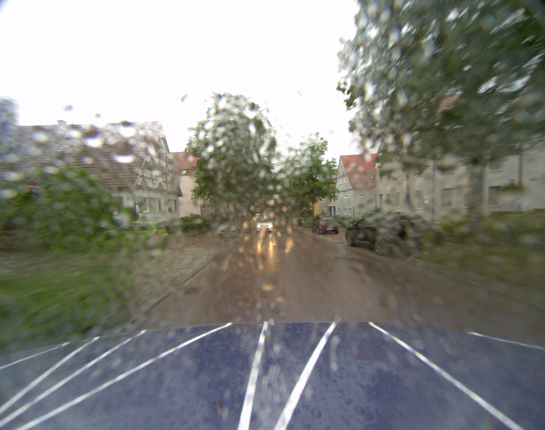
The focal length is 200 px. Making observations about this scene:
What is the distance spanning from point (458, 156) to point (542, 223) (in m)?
5.04

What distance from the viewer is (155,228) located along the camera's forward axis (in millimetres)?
12191

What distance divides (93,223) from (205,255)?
242 inches

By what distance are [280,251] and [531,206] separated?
12231 mm

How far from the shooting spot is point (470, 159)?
4.68 m

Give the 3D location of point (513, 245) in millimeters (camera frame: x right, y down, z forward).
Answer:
(8156, 1034, 7129)

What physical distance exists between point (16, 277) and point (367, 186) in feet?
106

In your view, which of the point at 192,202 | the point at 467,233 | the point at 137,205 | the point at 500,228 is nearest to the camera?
the point at 467,233

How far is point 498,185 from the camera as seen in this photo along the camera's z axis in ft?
53.5

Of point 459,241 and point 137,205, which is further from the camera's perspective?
point 137,205

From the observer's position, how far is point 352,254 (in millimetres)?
8544

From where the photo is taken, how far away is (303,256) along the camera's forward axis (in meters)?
8.46

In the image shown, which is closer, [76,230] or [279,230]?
[76,230]

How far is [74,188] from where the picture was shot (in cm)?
899

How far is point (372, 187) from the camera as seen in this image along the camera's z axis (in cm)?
2957

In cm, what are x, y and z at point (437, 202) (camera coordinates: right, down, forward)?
(1288, -95, 1632)

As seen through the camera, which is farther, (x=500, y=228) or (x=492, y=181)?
(x=492, y=181)

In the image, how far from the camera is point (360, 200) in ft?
97.9

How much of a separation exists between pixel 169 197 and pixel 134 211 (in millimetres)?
6510

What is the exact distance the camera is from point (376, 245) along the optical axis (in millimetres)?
7555

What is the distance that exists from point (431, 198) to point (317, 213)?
3863 cm

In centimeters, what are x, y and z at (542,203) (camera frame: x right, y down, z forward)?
(1241, -51, 975)

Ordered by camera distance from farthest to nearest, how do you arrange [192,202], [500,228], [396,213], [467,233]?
[192,202], [396,213], [500,228], [467,233]
